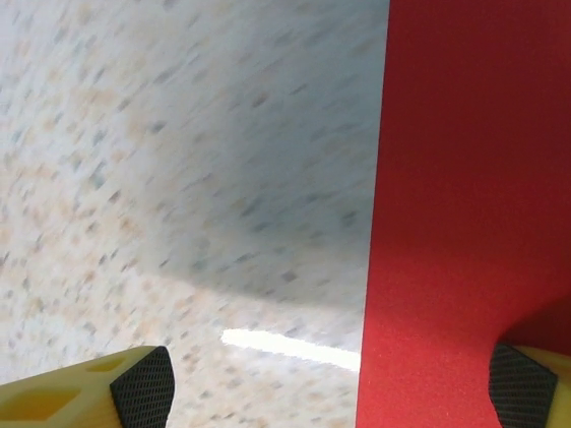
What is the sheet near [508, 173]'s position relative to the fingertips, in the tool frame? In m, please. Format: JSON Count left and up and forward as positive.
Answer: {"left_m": -0.036, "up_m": 0.044, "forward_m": 0.010}
